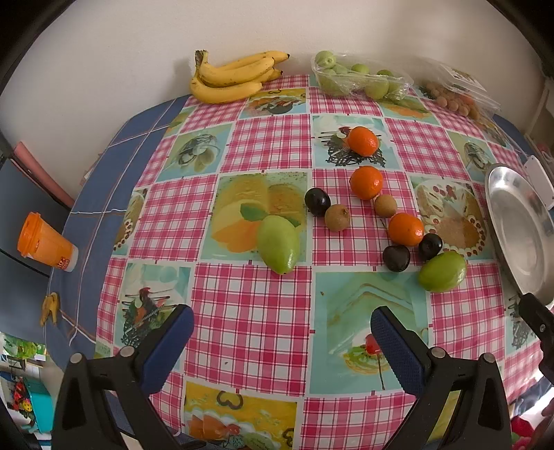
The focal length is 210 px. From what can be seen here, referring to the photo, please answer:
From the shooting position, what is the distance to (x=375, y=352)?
6.17 inches

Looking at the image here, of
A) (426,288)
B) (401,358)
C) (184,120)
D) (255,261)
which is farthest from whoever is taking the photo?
(184,120)

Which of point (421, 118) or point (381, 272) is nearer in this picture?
point (381, 272)

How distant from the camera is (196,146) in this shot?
30.4 centimetres

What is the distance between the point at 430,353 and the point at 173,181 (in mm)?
335

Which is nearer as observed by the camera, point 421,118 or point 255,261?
point 255,261

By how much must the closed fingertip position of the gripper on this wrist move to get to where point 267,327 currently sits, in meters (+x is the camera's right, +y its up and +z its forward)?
(-0.012, -0.041, 0.051)

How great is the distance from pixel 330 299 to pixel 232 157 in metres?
0.23

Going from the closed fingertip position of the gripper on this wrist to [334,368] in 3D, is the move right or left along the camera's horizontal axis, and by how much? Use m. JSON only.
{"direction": "right", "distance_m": 0.047}

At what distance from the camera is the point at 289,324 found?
0.18 metres

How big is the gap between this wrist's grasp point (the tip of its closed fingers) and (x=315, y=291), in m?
0.07

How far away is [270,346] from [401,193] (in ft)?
0.71

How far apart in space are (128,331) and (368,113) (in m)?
0.47

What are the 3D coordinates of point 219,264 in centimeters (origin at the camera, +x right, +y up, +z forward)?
(-6.4, -2.2, 21.4)

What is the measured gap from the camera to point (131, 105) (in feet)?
1.40

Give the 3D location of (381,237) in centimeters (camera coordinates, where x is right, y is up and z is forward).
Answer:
(10.3, 0.6, 20.0)

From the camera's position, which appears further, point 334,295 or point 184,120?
point 184,120

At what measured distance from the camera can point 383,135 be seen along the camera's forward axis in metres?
0.26

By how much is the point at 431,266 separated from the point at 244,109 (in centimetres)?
37.5

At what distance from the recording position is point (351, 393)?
144 mm

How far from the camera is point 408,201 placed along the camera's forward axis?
211 millimetres

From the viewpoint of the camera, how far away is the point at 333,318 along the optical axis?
6.94 inches

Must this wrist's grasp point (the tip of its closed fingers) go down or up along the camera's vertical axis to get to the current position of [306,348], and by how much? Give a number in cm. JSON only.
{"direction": "down", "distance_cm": 5.7}

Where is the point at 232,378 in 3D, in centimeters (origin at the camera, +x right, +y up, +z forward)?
(-4.4, -12.5, 16.4)

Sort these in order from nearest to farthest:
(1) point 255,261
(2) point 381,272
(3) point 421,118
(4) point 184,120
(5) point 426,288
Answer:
1. (5) point 426,288
2. (2) point 381,272
3. (1) point 255,261
4. (3) point 421,118
5. (4) point 184,120

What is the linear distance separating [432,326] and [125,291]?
35.4cm

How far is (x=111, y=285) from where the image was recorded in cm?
22.5
